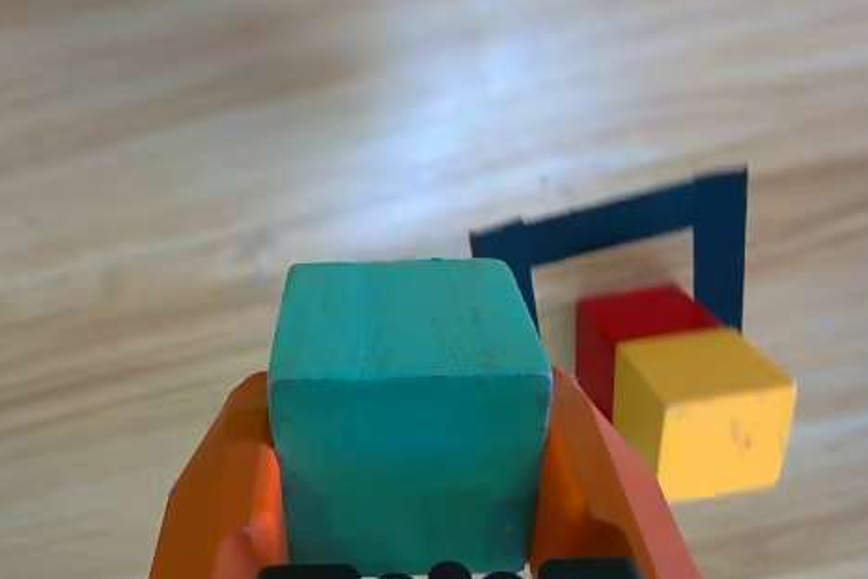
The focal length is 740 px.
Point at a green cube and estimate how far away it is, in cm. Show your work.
Location: (407, 413)
Edges: (271, 417), (549, 417)
Span in the image = 549 − 271 = 278 px
Actual span ≈ 4.2 cm
Depth = focal length × actual span / span in the image = 740 × 4.2 / 278 = 11.2 cm
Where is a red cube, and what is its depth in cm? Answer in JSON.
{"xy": [635, 325], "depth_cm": 26.3}
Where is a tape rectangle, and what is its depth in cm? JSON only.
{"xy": [715, 230], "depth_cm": 27.6}
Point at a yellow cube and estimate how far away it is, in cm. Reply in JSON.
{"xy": [706, 413], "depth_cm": 21.9}
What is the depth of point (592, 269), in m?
0.281
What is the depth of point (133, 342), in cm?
28.5
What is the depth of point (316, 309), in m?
0.122
